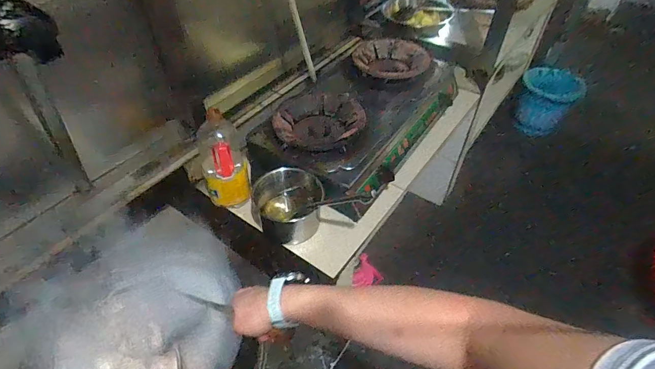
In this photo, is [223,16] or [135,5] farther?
[223,16]

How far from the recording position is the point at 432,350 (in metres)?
0.349

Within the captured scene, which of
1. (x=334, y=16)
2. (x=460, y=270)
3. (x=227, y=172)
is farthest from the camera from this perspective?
(x=334, y=16)

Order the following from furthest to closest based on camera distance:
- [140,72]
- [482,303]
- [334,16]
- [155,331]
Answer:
[334,16] > [140,72] > [155,331] > [482,303]

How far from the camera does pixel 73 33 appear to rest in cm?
83.0

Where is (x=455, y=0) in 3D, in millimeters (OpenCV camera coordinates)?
(585, -845, 1715)

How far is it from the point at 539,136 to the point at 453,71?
1.142 ft

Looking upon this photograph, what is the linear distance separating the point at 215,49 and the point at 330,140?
1.410 feet

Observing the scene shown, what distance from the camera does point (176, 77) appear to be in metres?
1.010

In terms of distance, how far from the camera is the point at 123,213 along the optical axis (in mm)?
896

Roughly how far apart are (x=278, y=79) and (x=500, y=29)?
0.716 m

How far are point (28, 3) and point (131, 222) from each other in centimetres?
52.5

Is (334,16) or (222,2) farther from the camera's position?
(334,16)

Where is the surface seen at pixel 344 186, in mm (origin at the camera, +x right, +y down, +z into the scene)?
(41, 6, 889)

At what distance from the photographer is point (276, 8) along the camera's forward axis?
1083mm

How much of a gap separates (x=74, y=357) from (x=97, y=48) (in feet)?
2.323

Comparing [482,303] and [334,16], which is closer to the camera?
[482,303]

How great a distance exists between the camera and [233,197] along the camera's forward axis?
926 millimetres

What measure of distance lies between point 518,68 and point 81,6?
1.817 meters

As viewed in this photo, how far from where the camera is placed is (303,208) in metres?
0.919

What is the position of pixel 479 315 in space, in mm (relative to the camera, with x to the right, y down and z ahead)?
(139, 120, 334)

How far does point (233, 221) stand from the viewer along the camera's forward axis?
1.055m

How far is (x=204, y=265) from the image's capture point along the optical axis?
676 millimetres
